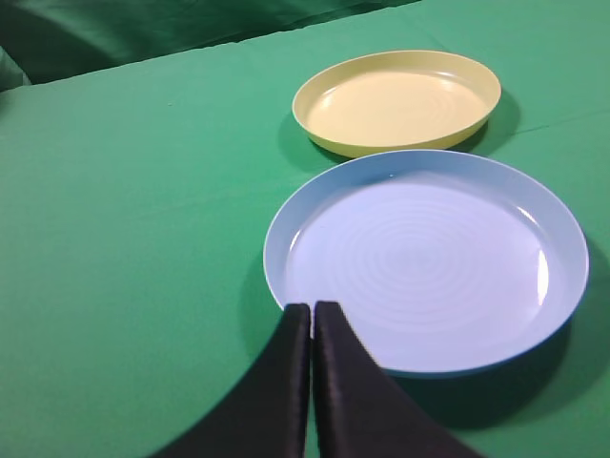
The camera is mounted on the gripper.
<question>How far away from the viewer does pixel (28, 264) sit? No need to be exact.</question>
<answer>About 38 centimeters.</answer>
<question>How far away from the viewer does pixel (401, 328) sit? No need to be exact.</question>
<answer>About 28 centimeters.</answer>
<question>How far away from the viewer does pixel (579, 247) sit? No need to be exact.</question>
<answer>About 27 centimeters.</answer>
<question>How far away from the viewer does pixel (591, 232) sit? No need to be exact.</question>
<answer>About 32 centimeters.</answer>
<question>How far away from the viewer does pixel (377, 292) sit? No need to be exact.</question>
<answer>About 30 centimeters.</answer>
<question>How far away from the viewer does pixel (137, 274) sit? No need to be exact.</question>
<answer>About 35 centimeters.</answer>
